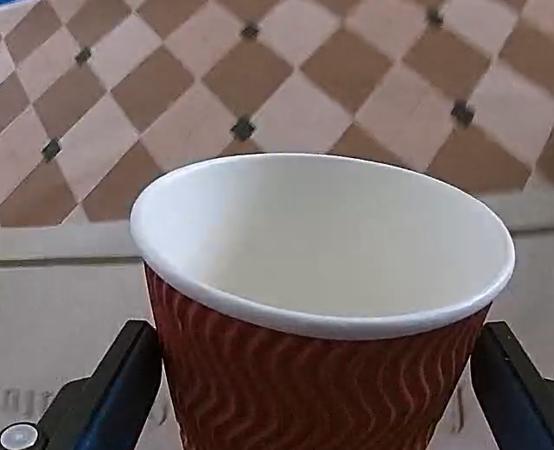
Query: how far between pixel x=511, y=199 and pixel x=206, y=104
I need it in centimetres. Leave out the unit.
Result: 17.5
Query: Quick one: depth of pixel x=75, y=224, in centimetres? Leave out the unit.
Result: 27.2
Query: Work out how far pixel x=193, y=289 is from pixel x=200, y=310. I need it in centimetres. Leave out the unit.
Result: 0.4
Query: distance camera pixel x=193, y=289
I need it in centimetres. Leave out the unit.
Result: 8.5
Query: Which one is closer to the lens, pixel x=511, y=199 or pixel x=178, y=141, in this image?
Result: pixel x=511, y=199
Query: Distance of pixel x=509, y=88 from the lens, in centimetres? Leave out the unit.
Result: 27.7
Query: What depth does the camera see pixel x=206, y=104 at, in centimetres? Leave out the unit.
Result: 30.1
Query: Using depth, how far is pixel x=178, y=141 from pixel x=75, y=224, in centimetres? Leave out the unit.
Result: 7.3
